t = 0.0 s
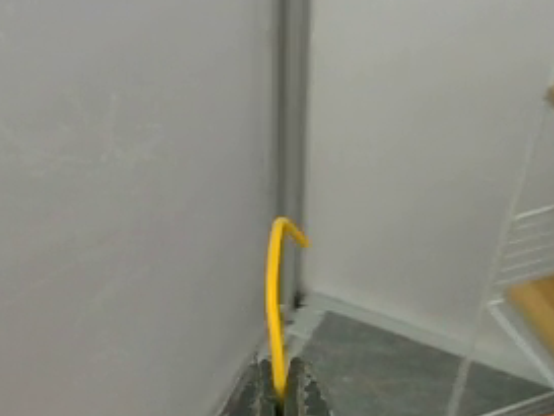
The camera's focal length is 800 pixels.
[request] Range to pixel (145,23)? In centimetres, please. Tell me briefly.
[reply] The range from the camera to pixel (145,23) is 55.0 centimeters.
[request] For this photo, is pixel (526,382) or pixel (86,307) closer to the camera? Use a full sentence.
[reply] Checking pixel (526,382) against pixel (86,307), the one with less depth is pixel (86,307).
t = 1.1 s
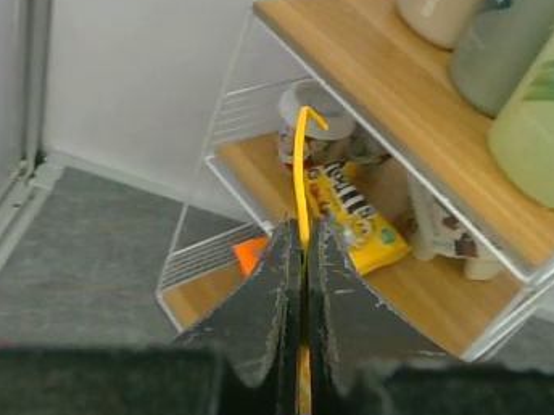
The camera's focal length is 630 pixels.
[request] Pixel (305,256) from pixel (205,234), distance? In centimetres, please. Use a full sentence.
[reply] The vector from pixel (305,256) to pixel (205,234) has a length of 74.7 centimeters.
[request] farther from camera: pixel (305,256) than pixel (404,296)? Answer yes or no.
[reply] No.
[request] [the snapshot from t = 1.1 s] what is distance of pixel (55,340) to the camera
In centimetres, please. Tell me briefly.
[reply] The photo places pixel (55,340) at a depth of 70.8 centimeters.
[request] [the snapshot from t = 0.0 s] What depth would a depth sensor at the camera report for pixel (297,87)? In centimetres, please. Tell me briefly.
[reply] Pixel (297,87) sits 76.3 centimeters from the camera.
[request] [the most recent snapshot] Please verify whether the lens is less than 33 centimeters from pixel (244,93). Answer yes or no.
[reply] No.
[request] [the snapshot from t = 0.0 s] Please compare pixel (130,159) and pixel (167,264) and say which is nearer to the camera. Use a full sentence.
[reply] Of pixel (130,159) and pixel (167,264), the one in front from the camera's view is pixel (130,159).
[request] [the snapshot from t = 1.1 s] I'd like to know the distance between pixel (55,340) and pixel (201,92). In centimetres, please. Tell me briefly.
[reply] distance from pixel (55,340) to pixel (201,92) is roughly 33.5 centimeters
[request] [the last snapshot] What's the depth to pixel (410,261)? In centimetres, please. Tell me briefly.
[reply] Measured from the camera, pixel (410,261) is 57.8 centimeters away.
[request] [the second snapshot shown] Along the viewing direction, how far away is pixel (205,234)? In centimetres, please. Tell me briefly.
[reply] The camera depth at pixel (205,234) is 86.3 centimeters.
